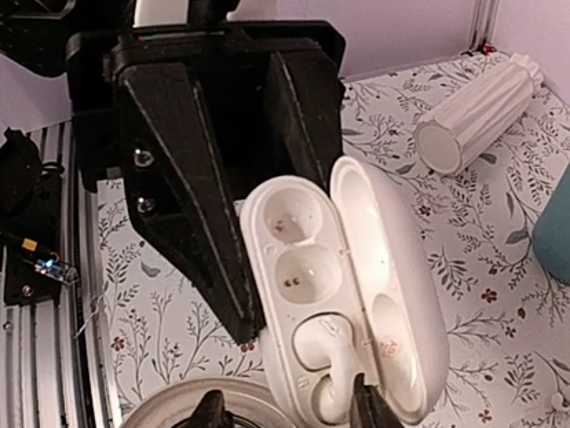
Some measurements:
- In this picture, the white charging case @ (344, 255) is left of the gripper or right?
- Right.
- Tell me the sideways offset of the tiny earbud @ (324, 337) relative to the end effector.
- Right: 8 millimetres.
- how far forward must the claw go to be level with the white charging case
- Roughly 31 millimetres.
